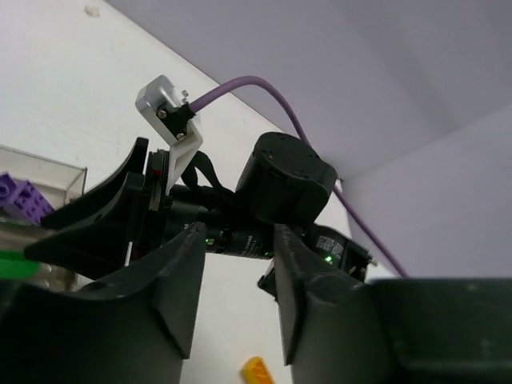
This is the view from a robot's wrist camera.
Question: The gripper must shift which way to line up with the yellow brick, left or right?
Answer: Right

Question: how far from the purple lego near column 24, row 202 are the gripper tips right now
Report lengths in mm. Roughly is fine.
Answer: Approximately 293 millimeters

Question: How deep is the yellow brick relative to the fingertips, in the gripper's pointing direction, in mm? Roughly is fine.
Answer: Approximately 14 millimeters

